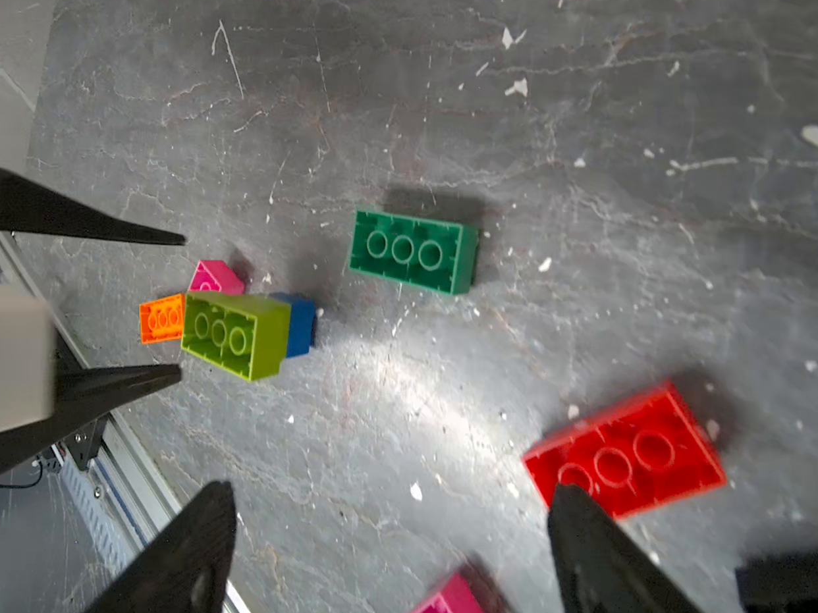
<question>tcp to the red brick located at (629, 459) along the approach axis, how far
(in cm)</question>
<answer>5.9 cm</answer>
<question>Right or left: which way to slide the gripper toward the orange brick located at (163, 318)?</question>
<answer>Left</answer>
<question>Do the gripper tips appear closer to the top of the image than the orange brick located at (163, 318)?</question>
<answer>No</answer>
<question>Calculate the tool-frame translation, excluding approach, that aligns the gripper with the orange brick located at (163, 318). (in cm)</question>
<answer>19.8 cm to the left, then 12.4 cm down</answer>
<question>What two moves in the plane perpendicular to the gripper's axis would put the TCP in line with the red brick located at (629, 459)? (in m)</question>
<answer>0.089 m to the right, then 0.057 m down</answer>
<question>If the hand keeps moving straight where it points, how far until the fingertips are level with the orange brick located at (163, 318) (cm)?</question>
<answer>24.3 cm</answer>
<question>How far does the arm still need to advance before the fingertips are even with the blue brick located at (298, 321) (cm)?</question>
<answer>16.3 cm</answer>
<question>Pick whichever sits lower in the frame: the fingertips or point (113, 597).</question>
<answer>Point (113, 597)</answer>
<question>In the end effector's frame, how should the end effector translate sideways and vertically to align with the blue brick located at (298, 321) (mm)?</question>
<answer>64 mm to the left, then 70 mm down</answer>
